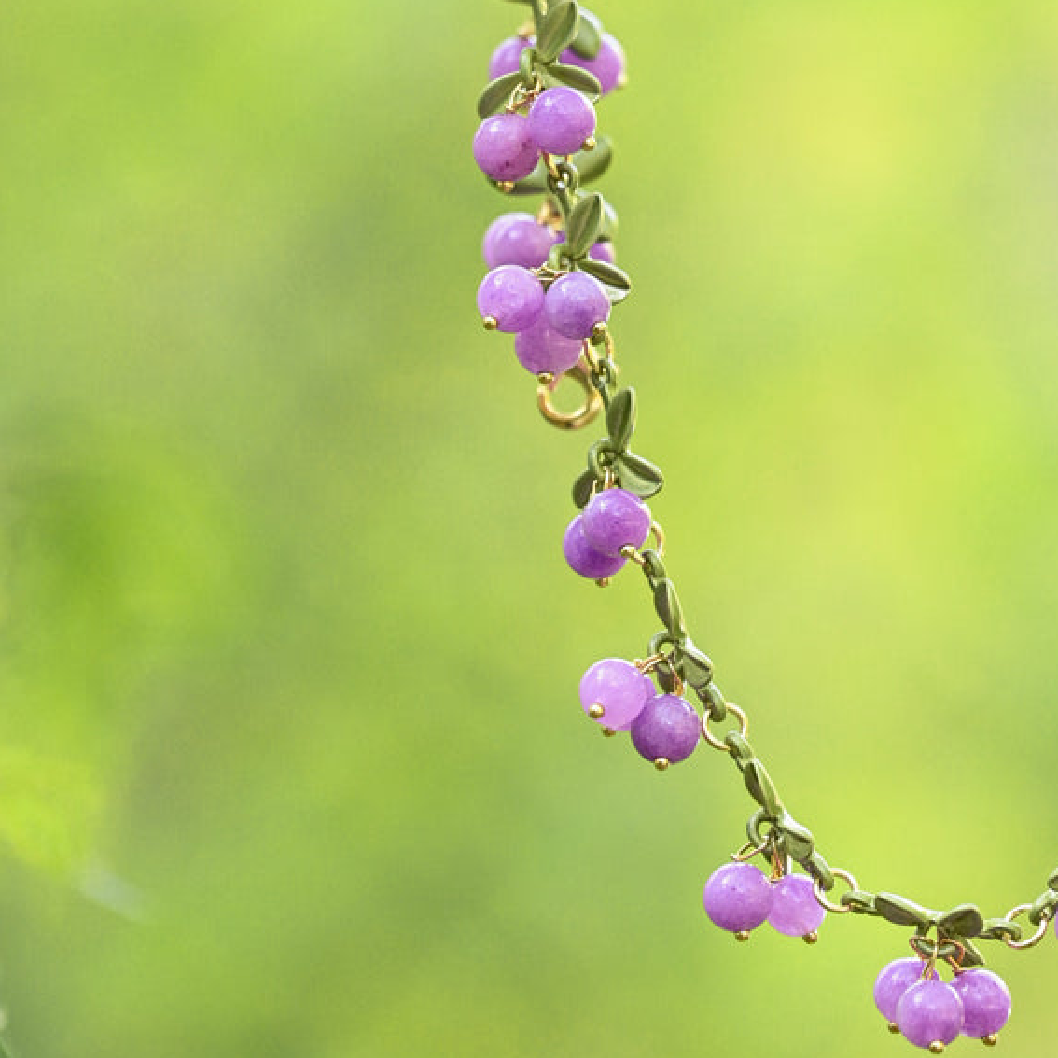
The cluster of purple beads near <540, 295> is at a depth of 29.0 cm.
The range from the camera to the necklace near <616, 482> is 29.9 cm.
The spot at <521, 299> lies at roughly 28.8 cm from the camera.
The Euclidean distance from the cluster of purple beads near <540, 295> to the necklace near <616, 482> measures 2.1 cm.
